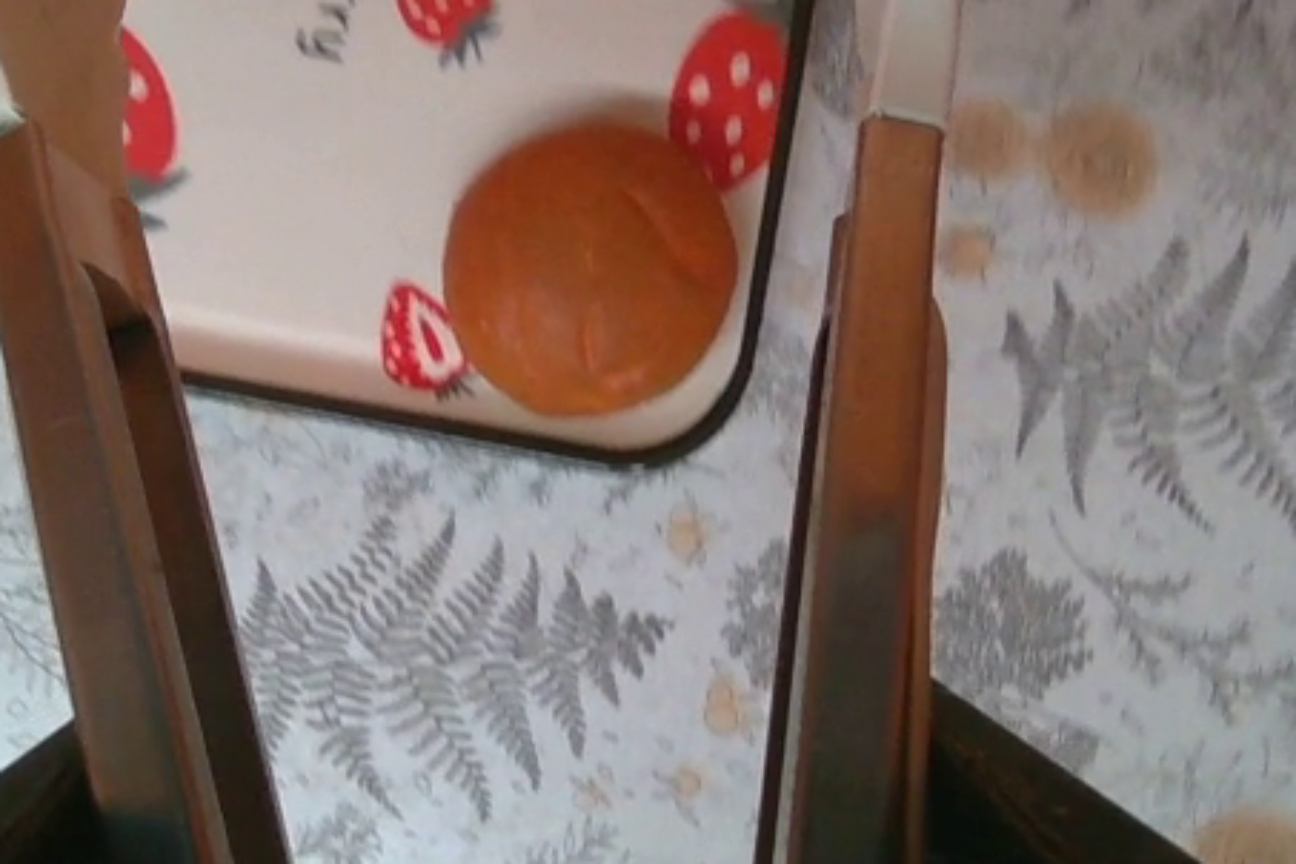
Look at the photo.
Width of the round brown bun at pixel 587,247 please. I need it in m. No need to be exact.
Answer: That'd be about 0.09 meters.
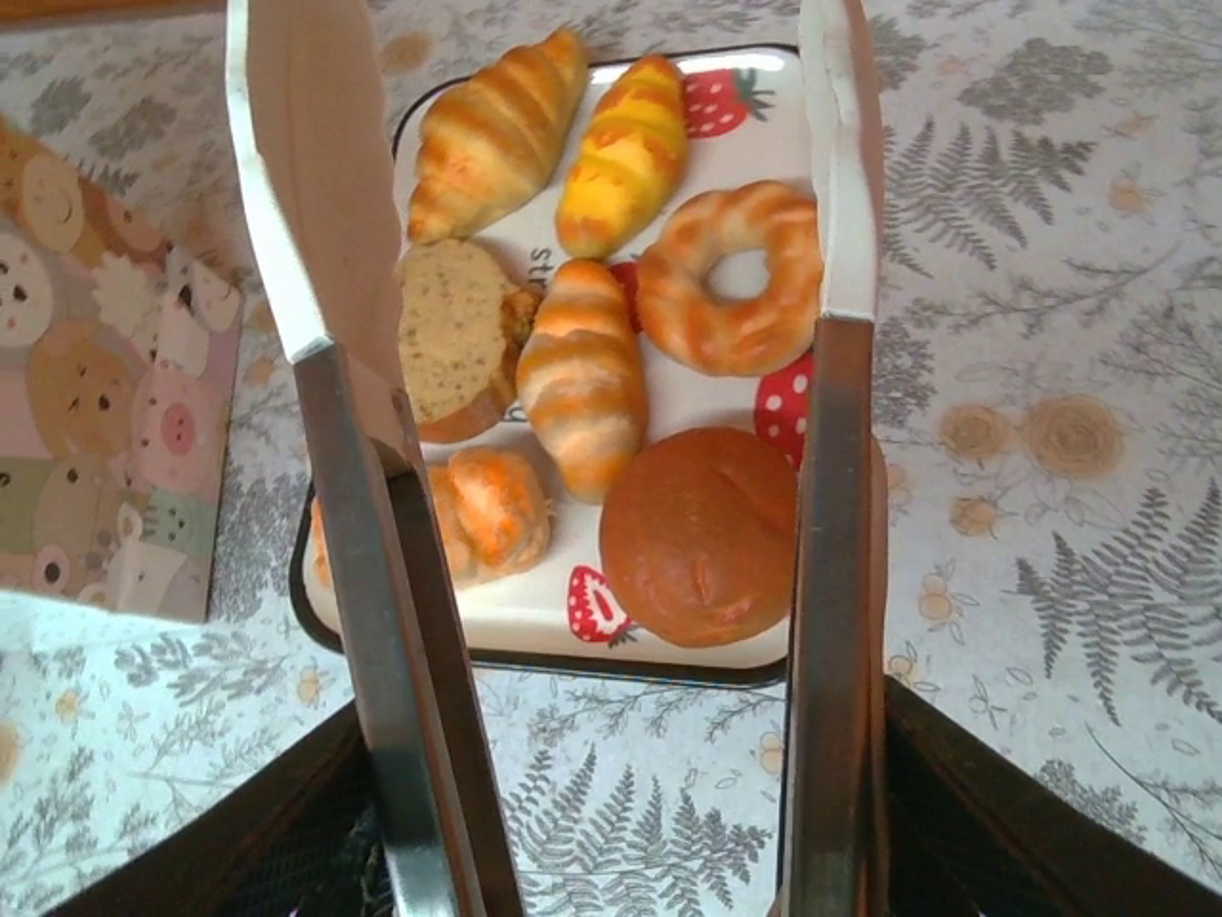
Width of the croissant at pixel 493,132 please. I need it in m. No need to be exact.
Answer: That'd be about 0.07 meters.
